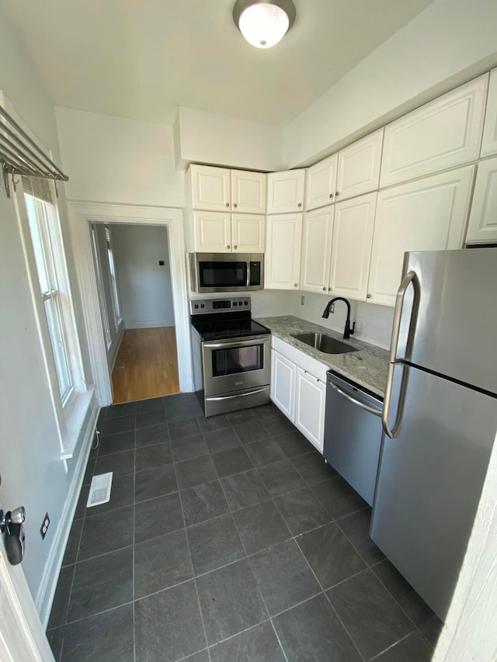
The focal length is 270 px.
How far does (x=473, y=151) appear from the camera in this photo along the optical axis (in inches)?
52.7

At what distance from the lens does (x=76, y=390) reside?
2.46 m

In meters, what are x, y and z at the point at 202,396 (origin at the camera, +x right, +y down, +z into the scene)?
(-0.48, 0.68, 2.87)

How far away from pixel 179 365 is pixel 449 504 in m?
2.78

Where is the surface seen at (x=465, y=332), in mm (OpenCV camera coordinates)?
(814, 6, 1029)

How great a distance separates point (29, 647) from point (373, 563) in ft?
5.05

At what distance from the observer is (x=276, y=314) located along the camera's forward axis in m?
3.46

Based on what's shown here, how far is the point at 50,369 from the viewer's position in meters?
1.65

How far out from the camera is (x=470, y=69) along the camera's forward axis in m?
1.29

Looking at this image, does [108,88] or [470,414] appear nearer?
[470,414]

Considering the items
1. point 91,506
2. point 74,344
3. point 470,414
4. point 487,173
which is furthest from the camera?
point 74,344

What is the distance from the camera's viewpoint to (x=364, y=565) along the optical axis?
149 cm

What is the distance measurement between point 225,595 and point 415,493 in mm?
1050

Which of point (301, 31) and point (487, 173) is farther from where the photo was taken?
point (301, 31)

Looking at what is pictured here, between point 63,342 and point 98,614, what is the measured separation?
1.81 meters

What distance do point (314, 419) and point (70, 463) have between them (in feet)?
5.95

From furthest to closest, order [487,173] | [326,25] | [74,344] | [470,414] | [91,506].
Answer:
1. [74,344]
2. [91,506]
3. [326,25]
4. [487,173]
5. [470,414]

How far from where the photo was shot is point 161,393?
3375 mm

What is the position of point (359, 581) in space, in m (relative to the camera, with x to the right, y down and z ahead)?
(0.57, 1.29, 1.41)

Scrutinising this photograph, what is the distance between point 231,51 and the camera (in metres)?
1.72

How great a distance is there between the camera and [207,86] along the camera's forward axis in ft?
6.79

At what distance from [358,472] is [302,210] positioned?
2.27 metres
